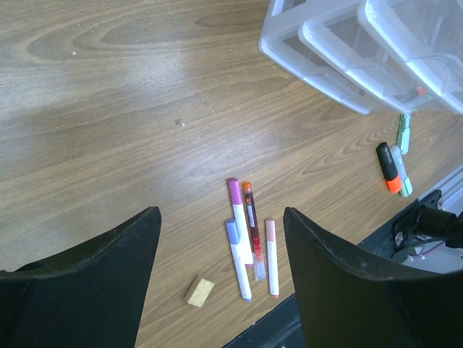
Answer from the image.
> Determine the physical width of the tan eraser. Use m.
0.023 metres
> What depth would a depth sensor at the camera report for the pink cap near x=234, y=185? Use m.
0.338 metres
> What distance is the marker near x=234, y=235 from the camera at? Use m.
0.351 metres
